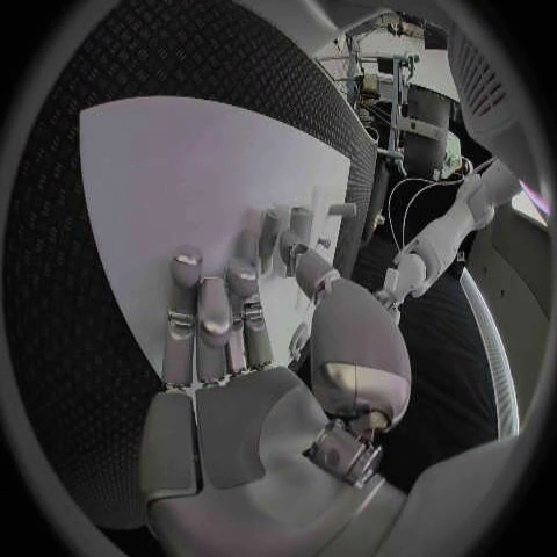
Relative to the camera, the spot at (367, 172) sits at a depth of 0.437 meters.
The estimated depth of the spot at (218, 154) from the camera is 0.092 meters.
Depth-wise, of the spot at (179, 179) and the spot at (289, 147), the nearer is the spot at (179, 179).
